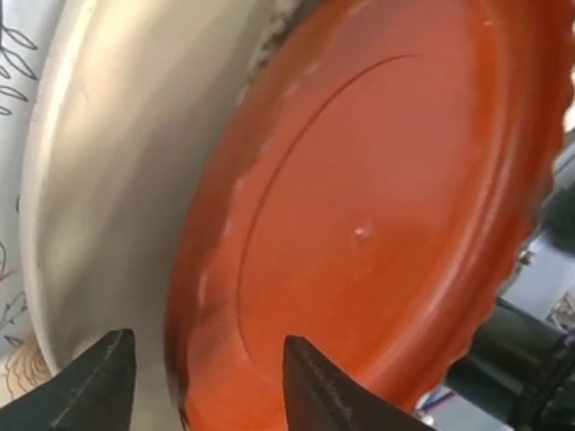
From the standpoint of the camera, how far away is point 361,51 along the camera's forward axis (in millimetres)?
161

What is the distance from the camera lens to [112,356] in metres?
0.119

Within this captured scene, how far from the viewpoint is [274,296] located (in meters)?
0.183

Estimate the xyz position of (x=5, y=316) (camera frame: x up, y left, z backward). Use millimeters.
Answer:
(-23, 65, -135)

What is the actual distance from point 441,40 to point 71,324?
13.1 centimetres

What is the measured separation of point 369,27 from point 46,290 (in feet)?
0.325

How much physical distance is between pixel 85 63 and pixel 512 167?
0.178 meters

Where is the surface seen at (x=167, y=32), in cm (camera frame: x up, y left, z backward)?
(3.9, 2.5, -13.2)

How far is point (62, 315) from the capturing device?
0.438ft

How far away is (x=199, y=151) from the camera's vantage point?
152 millimetres

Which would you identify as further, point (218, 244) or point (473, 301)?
point (473, 301)

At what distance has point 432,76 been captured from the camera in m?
0.195

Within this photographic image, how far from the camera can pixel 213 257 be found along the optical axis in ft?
0.411

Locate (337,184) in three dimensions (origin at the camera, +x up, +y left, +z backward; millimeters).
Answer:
(9, -14, -184)

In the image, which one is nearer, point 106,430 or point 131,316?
point 106,430

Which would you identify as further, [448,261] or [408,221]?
[448,261]

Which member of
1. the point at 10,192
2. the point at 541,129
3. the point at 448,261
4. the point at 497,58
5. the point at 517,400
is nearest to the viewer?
the point at 10,192

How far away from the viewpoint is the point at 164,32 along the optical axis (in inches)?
5.18

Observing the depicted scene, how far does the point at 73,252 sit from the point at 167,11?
55 mm

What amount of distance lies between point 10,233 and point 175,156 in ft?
0.139

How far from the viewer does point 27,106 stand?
12.0 centimetres

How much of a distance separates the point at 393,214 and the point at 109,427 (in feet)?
0.448

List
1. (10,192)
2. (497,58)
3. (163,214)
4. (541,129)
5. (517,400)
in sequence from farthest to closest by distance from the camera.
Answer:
(517,400)
(541,129)
(497,58)
(163,214)
(10,192)
